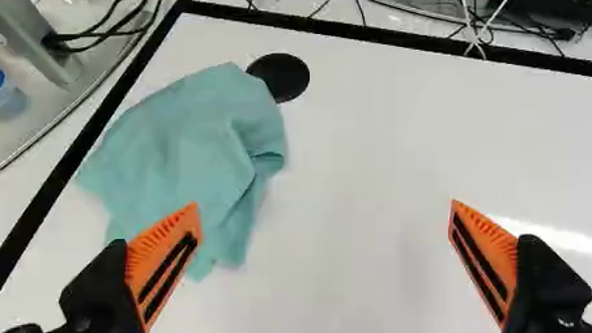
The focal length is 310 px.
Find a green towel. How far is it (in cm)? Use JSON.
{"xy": [203, 141], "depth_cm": 31.8}
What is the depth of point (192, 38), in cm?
46.0
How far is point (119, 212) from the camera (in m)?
0.30
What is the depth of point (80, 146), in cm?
43.2
